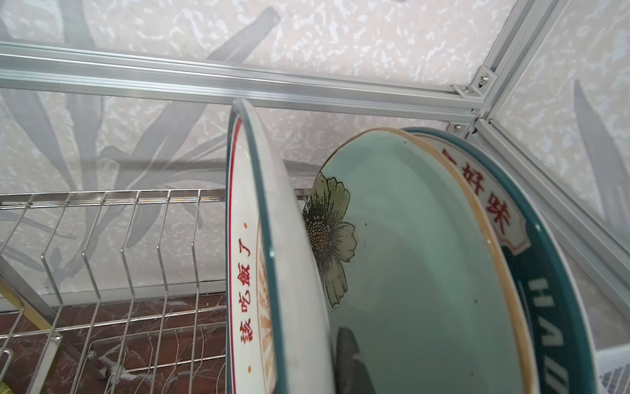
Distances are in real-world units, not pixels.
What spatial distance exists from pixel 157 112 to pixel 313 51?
18.8cm

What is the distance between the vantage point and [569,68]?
27.8 cm

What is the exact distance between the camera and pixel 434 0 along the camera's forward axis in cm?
28.5

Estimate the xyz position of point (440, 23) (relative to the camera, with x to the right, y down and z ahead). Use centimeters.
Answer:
(13.8, -17.9, 30.1)

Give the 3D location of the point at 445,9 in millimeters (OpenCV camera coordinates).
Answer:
(140, -188, 292)

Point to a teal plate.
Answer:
(547, 296)

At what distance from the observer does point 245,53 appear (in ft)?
0.96

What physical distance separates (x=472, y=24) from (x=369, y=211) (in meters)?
0.27

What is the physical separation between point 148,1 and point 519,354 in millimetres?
337

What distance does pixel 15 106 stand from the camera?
0.962 feet

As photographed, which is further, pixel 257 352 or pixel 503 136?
pixel 503 136

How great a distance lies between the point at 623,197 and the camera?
0.808ft

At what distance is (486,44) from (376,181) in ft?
0.93

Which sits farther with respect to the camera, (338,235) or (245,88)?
(245,88)

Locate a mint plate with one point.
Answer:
(406,274)

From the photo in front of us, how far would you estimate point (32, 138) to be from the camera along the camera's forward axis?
32.1 centimetres

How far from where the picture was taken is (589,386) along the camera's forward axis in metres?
0.08

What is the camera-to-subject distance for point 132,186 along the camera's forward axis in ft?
1.28

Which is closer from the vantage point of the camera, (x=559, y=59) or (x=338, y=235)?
(x=338, y=235)
